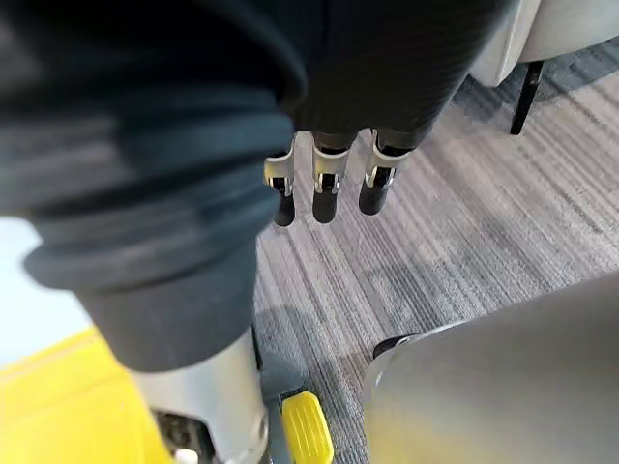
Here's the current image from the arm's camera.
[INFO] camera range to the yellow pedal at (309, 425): 51 centimeters.
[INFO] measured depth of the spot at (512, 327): 8 centimeters.
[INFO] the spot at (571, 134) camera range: 54 centimeters.
